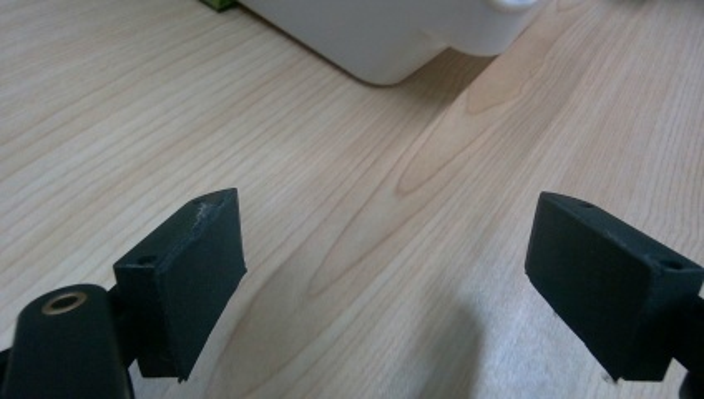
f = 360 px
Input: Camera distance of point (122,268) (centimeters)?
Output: 6.1 centimeters.
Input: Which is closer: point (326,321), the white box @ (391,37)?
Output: Point (326,321).
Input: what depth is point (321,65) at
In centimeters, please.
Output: 17.1 centimeters.
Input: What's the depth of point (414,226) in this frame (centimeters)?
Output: 12.7 centimeters.
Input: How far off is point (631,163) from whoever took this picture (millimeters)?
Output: 155 millimeters.
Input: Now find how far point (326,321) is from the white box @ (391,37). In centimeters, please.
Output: 10.6 centimeters.
